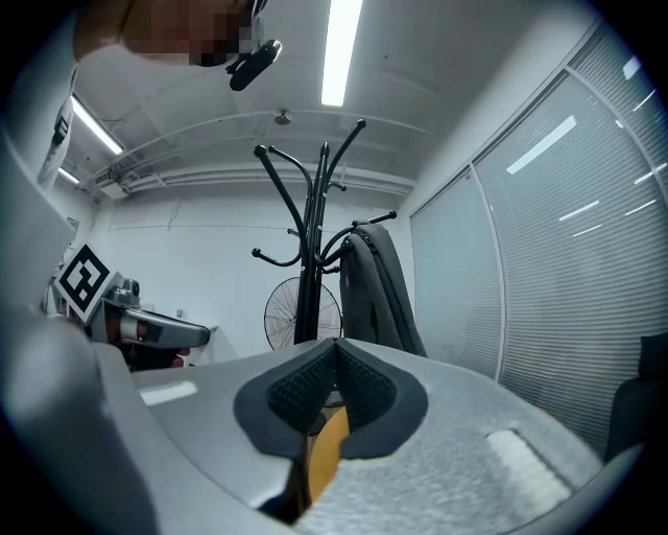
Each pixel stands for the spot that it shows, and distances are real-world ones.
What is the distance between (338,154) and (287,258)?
1.685 meters

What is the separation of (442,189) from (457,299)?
3.437 ft

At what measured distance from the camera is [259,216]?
194.3 cm

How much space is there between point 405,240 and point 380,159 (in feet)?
4.370

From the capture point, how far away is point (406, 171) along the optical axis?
1945mm

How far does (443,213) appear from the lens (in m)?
1.335

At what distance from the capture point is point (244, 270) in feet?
5.870

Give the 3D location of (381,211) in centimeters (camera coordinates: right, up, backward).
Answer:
(69.2, 77.7, -221.5)

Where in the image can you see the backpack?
(375, 293)

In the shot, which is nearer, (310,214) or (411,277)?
(310,214)

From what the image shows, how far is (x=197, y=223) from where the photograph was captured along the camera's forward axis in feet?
5.887

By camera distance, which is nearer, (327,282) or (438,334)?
(438,334)

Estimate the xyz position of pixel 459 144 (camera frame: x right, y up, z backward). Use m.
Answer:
(1.114, 1.064, -0.977)

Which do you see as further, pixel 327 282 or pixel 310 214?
pixel 327 282

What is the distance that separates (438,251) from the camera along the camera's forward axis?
140.4 cm

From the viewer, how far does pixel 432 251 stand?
149.4 centimetres

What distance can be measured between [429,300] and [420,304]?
176mm

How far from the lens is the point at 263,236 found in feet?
6.258

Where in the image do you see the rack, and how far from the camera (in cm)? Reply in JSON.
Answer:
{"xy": [308, 261], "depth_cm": 33.1}
